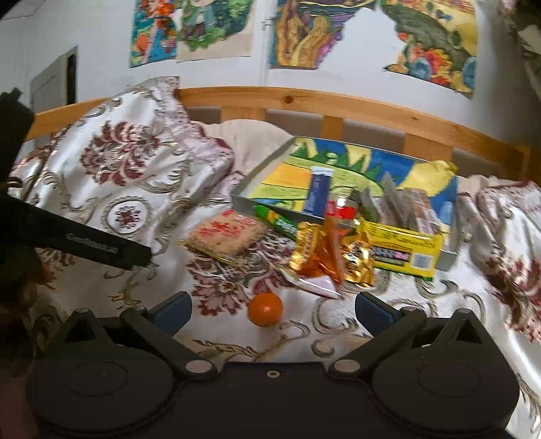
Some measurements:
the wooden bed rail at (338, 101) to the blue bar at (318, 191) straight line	23.5 centimeters
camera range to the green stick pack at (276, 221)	34.5 centimeters
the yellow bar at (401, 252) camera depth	27.3 centimeters
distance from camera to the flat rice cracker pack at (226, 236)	30.8 centimeters
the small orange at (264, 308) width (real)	3.4 centimeters
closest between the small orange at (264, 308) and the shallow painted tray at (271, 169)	The small orange
